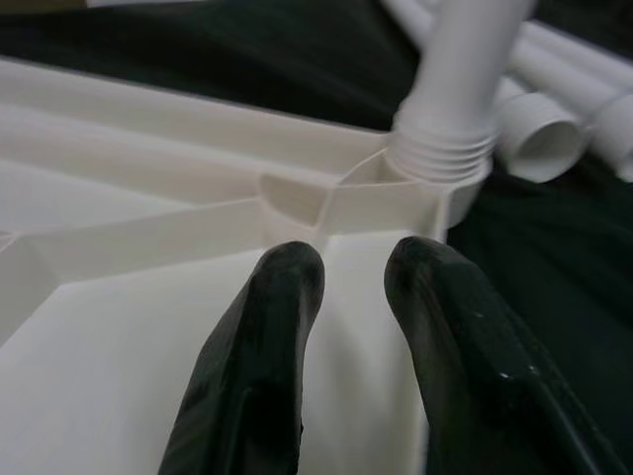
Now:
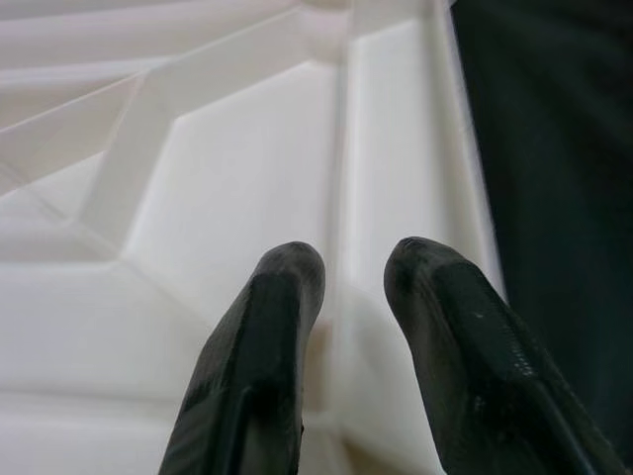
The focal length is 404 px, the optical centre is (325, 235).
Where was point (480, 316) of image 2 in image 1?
on the gripper
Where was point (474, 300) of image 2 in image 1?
on the gripper
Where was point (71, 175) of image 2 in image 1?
out of view
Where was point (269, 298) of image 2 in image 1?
on the gripper
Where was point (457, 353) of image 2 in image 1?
on the gripper
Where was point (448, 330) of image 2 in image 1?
on the gripper
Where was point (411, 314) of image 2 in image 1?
on the gripper
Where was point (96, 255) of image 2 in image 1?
out of view
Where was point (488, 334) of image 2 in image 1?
on the gripper
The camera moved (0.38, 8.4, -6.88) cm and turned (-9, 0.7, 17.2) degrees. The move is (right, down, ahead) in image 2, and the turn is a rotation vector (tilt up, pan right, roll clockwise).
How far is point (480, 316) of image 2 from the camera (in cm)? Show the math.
In image 1: it moves with the camera, so can't triangulate
Depth ≈ 6.4 cm
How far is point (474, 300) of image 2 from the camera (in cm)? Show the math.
In image 1: it moves with the camera, so can't triangulate
Depth ≈ 6.6 cm
